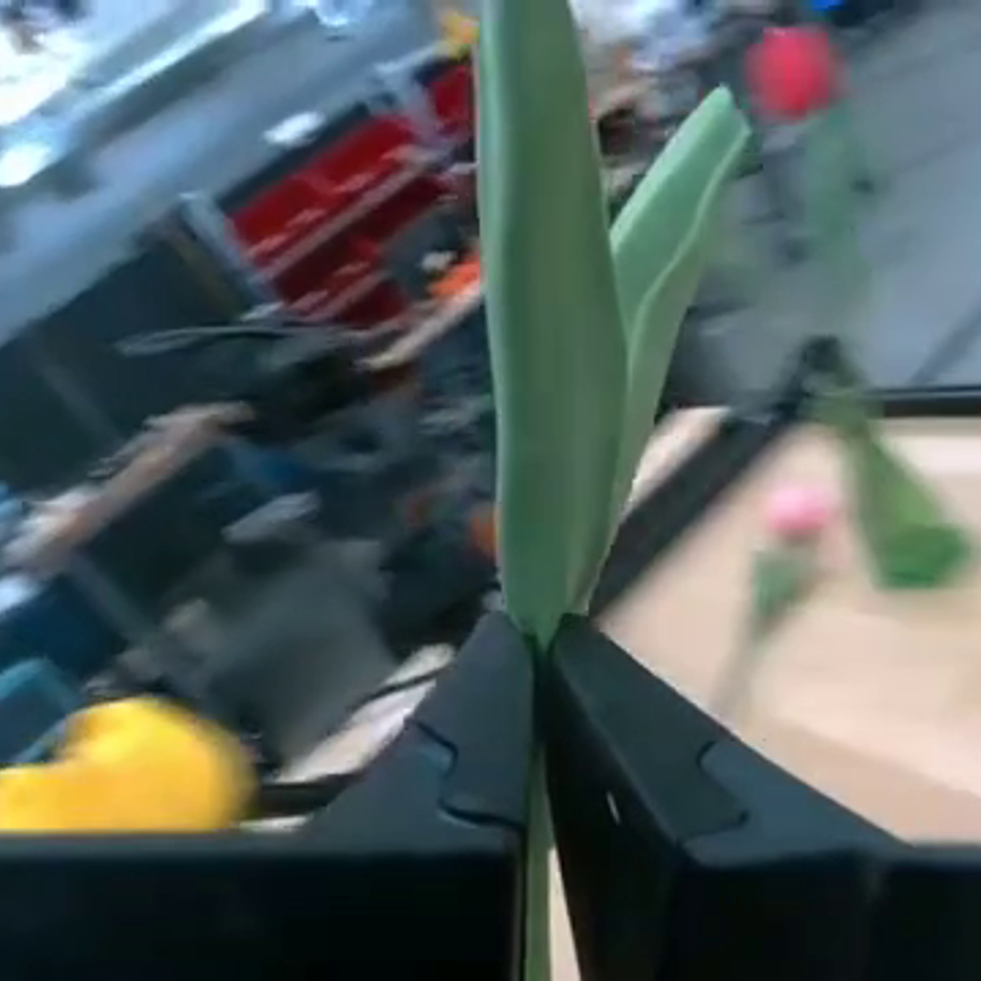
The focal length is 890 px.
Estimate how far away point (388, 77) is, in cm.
464.0
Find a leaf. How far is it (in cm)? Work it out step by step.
Pixel: (557, 344)
Endpoints: (489, 325), (619, 318)
Size in pixels = sqrt((619 - 489)^2 + (325 - 318)^2) = 130 px
Real size: about 1.5 cm
Depth = focal length * real size / size in pixels = 890 * 1.5 / 130 = 10.3 cm
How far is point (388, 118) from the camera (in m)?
4.554
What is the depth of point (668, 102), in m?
3.754
